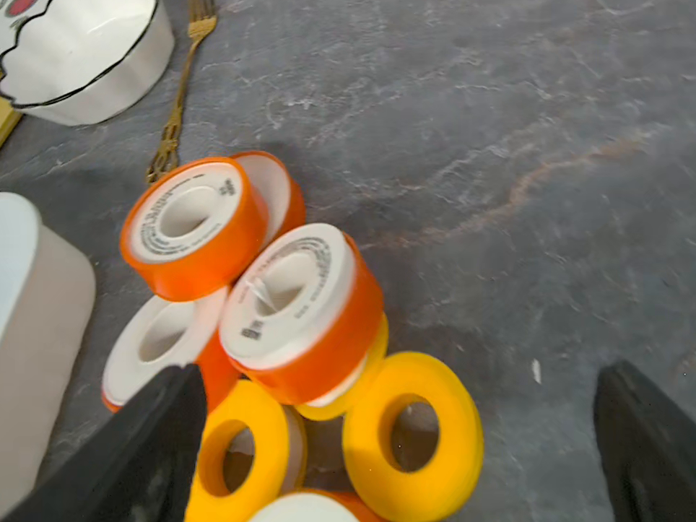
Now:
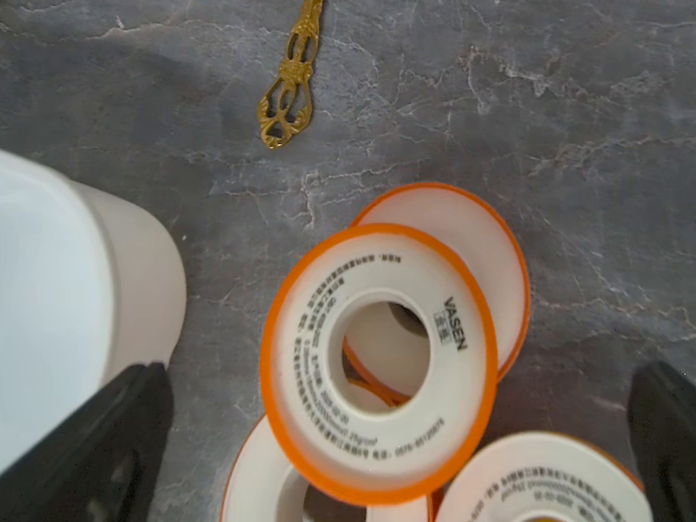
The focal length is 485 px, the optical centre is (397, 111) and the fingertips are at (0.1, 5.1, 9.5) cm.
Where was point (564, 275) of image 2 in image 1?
[331, 190]
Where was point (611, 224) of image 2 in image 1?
[352, 154]
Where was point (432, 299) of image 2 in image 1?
[219, 182]
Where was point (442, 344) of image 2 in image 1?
[222, 196]
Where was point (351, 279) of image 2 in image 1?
[176, 191]
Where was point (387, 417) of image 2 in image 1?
[189, 234]
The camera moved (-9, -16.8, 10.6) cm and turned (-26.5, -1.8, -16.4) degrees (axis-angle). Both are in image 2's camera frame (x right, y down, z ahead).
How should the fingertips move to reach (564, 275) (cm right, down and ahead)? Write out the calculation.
Same point in image 1: (331, 190)
Lens distortion: small
Without the rotation = (331, 190) rotated by (26.5, 1.8, 16.4) degrees = (357, -57)
Parallax in y = -57 - 275 = -332 px
Pixels from centre = -57 - 111 = -168 px
Depth = (focal length * move down - pixels from centre * move ahead) / parallax = (485 * (-16.8) - (-168) * 10.6) / (-332) = (-8148 - (-1780.8)) / (-332) = -6367.2 / (-332) = 19.2 cm
Right of the camera ~ 6.6 cm
Down from the camera ~ 6.1 cm
Offset = (right, down, depth) - fingertips = (6.6, 6.1, 19.2) - (0.1, 5.1, 9.5) = (6.5, 1.0, 9.7) cm
Between the fingers? no
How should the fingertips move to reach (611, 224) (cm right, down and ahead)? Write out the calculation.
Same point in image 1: (352, 154)
Lens distortion: small
Without the rotation = (352, 154) rotated by (26.5, 1.8, 16.4) degrees = (388, -90)
Parallax in y = -90 - 224 = -314 px
Pixels from centre = -90 - 111 = -201 px
Depth = (focal length * move down - pixels from centre * move ahead) / parallax = (485 * (-16.8) - (-201) * 10.6) / (-314) = (-8148 - (-2130.6)) / (-314) = -6017.4 / (-314) = 19.2 cm
Right of the camera ~ 8.5 cm
Down from the camera ~ 4.2 cm
Offset = (right, down, depth) - fingertips = (8.5, 4.2, 19.2) - (0.1, 5.1, 9.5) = (8.4, -0.9, 9.7) cm
Between the fingers? no
